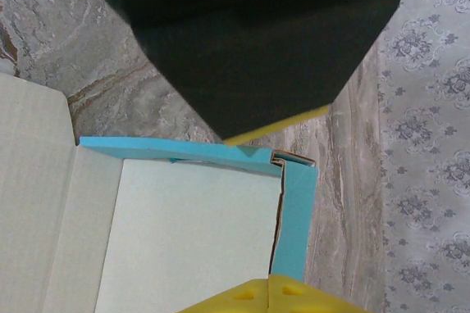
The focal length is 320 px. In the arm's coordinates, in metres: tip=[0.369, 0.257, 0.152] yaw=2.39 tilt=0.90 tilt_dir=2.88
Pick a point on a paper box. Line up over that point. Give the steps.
Paper box: at (125, 230)
Spot straight below the gripper: (94, 228)
Gap right in the picture ~ 0.011 m
Gap up in the picture ~ -0.002 m
Picture right, in the arm's axes = (cos(yaw), sin(yaw)) = (cos(2.39), sin(2.39)) = (-0.731, 0.683)
Picture up, in the arm's axes = (-sin(yaw), cos(yaw)) = (-0.683, -0.731)
Move = gap right * picture right + gap up * picture up = 0.011 * (-0.731, 0.683) + (-0.002) * (-0.683, -0.731) = (-0.007, 0.009) m
Goal = tip + move = (0.369, 0.257) + (-0.007, 0.009) = (0.362, 0.266) m
Distance to move = sqrt((-0.007)**2 + 0.009**2) = 0.011 m
Lined up before moving (within 0.02 m)? 0.011 < 0.02, so yes
